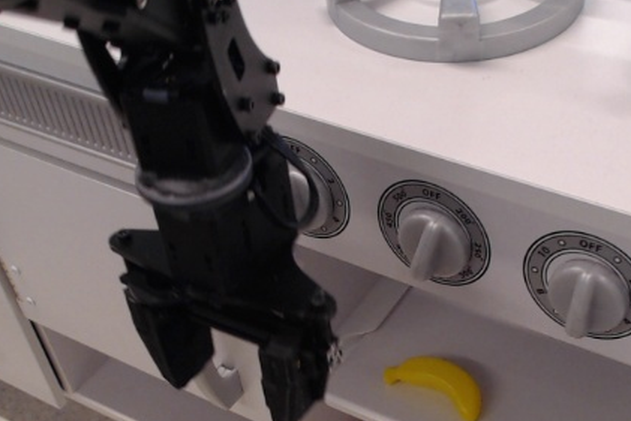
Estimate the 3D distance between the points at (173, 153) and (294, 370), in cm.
9.0
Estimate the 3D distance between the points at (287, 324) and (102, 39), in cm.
11.3
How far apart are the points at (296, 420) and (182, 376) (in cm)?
6.2
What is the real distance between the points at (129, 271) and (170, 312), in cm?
2.5
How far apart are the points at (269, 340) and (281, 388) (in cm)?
2.1
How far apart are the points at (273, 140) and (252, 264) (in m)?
0.046
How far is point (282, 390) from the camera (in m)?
0.344
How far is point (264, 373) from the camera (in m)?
0.344
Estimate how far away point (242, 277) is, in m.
0.334
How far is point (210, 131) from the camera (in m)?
0.291
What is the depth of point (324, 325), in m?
0.329
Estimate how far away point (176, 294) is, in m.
0.361
